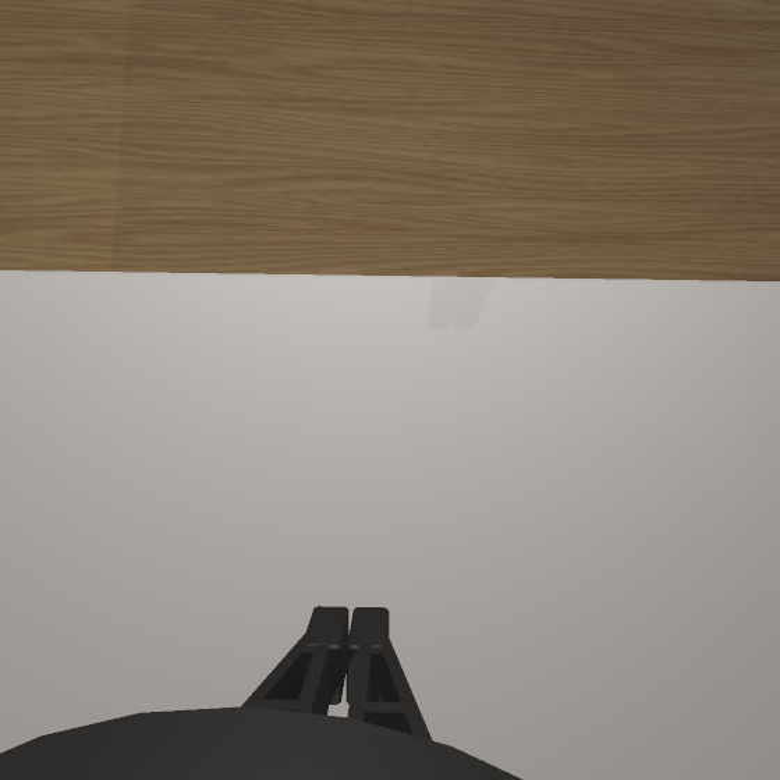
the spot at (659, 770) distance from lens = 20.0 cm
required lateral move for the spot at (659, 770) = Right
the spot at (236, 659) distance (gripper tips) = 9.4 cm
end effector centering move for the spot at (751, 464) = 15.4 cm to the right, then 1.5 cm up
